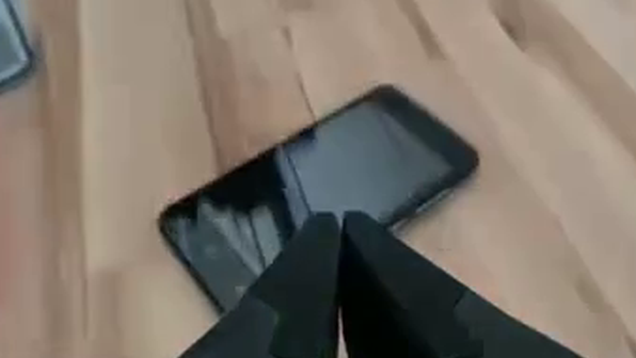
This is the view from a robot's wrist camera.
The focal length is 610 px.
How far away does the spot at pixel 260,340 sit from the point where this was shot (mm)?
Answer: 63 mm
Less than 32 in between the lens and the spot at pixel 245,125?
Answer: yes
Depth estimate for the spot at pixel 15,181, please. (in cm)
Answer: 30.8 cm
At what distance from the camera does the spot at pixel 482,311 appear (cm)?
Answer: 7.2 cm
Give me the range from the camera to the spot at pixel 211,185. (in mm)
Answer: 302 mm
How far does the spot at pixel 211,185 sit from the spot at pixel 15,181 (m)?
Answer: 0.104 m
